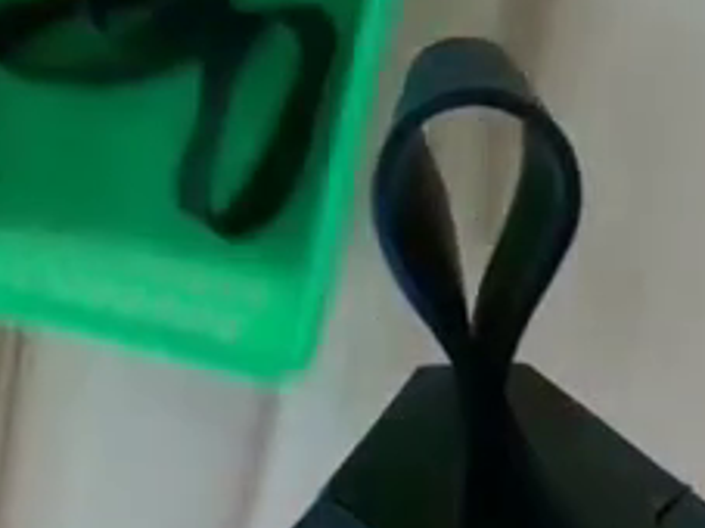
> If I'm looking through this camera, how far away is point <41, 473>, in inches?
10.1 inches
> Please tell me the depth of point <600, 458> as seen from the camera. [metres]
0.081 metres
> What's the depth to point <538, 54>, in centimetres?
23.8 centimetres
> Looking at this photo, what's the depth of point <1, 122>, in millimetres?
247 millimetres
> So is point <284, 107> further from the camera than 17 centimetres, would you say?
yep
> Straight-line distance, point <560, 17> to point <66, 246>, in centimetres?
12.9 centimetres
